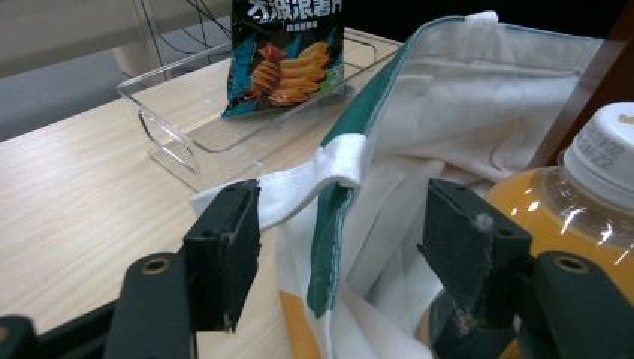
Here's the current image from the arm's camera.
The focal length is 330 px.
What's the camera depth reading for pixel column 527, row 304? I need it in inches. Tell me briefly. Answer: Pixel column 527, row 304 sits about 2.5 inches away.
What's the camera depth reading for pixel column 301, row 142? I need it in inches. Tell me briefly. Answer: Pixel column 301, row 142 sits about 14.0 inches away.
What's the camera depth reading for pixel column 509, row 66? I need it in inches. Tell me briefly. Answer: Pixel column 509, row 66 sits about 9.6 inches away.
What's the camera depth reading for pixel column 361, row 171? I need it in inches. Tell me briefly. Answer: Pixel column 361, row 171 sits about 4.5 inches away.
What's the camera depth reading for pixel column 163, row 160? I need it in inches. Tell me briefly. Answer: Pixel column 163, row 160 sits about 12.9 inches away.
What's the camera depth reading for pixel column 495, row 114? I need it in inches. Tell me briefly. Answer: Pixel column 495, row 114 sits about 10.1 inches away.
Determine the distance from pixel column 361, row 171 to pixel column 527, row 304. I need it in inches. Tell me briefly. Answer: My estimate is 2.5 inches.
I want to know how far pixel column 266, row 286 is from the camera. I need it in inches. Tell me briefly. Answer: 9.1 inches.
